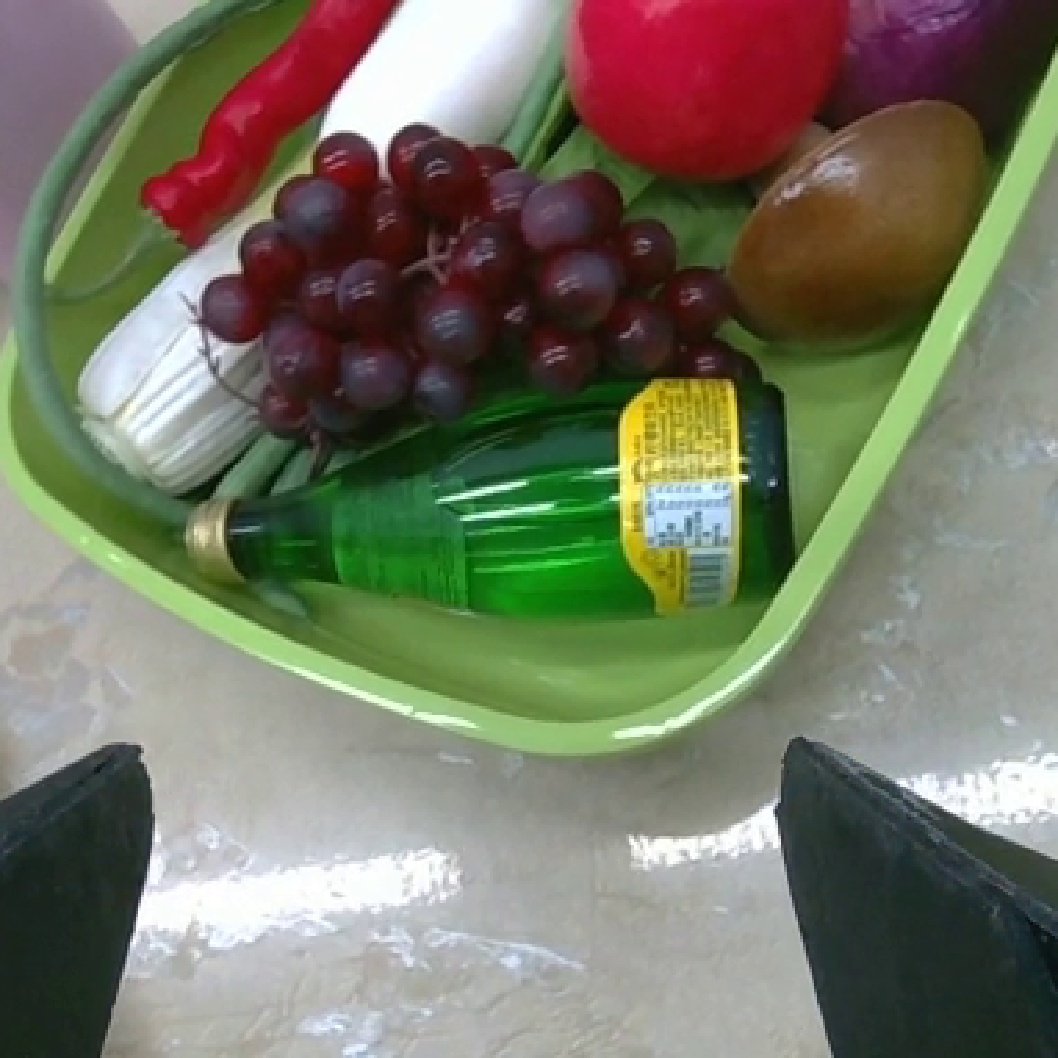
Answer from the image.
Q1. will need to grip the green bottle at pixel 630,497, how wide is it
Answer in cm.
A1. roughly 5.7 centimetres

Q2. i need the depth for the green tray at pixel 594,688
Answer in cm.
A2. roughly 33.7 centimetres

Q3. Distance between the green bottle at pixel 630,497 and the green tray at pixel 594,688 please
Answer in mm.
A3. roughly 73 millimetres

